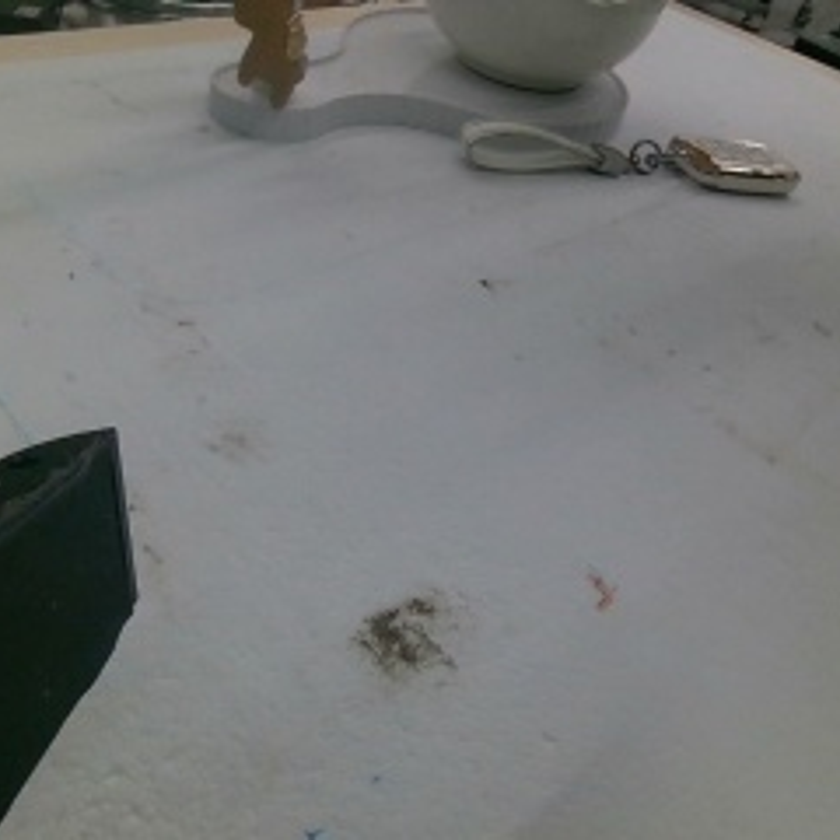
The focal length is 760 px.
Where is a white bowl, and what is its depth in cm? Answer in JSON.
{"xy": [537, 43], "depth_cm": 38.3}
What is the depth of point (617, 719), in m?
0.177
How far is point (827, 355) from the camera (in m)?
0.308
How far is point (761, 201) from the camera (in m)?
0.406
